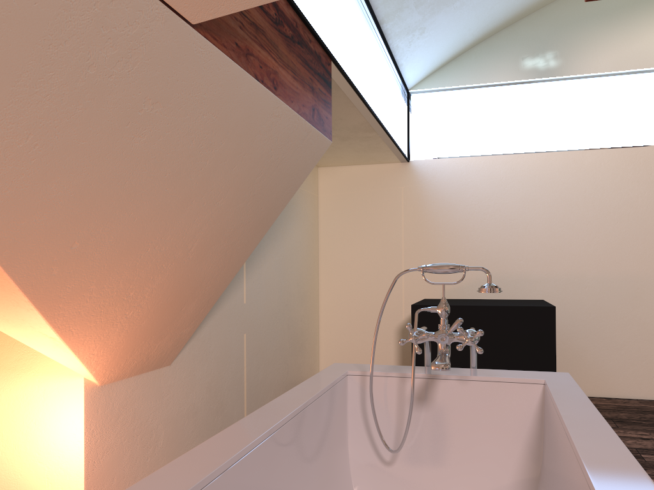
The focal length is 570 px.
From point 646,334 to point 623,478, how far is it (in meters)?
3.87

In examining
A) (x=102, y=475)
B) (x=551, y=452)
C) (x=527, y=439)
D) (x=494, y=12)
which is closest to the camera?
(x=551, y=452)

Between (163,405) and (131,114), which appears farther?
(163,405)

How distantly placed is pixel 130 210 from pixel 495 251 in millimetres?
3569

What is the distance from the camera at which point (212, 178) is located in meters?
1.82

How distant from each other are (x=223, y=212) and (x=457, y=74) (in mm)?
3360

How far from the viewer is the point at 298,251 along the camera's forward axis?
14.6 feet

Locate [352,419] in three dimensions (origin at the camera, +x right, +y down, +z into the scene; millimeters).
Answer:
(86, 508, 1891)

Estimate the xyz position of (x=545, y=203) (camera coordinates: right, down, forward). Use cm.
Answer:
(173, -51, 448)

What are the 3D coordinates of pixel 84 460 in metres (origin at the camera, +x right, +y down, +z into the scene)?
(-0.91, 0.72, 2.11)

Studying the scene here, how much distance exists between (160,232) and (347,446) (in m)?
0.92

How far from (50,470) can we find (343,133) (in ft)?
8.54

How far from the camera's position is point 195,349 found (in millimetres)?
2893

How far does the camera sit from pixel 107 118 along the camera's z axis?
127 centimetres

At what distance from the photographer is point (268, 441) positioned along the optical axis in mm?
1215

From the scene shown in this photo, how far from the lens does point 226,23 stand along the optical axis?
1487mm

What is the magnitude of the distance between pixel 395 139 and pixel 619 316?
7.18 ft

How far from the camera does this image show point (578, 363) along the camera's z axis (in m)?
4.42

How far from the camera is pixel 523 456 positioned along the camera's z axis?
1.73 metres

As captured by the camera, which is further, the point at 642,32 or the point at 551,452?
the point at 642,32

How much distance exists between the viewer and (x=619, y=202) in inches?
171

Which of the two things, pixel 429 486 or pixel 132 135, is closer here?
pixel 132 135

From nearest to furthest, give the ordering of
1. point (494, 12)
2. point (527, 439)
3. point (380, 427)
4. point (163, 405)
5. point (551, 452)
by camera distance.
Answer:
point (551, 452)
point (527, 439)
point (380, 427)
point (163, 405)
point (494, 12)
